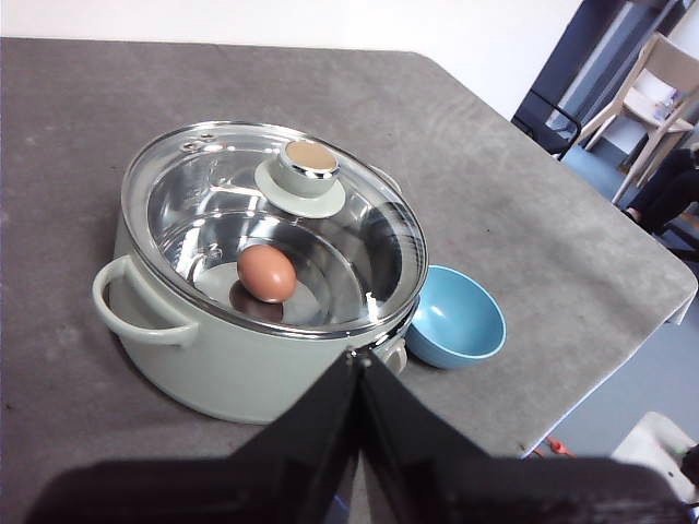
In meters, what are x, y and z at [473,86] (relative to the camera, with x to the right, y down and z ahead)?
(0.340, -0.517, 1.460)

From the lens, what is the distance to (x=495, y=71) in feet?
4.824

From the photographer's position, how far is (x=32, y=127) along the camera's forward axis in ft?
1.850

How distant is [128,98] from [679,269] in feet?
2.982

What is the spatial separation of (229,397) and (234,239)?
0.179 m

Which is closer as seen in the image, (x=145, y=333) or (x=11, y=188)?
(x=145, y=333)

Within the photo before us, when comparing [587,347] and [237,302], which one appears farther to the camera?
[587,347]

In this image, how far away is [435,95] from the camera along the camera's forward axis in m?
1.030

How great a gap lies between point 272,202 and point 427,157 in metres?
0.527

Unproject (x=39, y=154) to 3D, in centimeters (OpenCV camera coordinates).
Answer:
(-34.4, -11.7, 53.9)

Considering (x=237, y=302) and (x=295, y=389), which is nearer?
(x=295, y=389)

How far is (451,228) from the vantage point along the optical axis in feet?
2.318

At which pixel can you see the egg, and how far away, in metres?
(267,273), 0.417 metres

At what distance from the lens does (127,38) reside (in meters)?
0.772

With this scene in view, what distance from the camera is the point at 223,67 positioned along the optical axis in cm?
81.3

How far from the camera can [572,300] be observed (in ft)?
2.250

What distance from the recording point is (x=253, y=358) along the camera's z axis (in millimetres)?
321

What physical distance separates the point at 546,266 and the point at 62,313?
1.981 ft
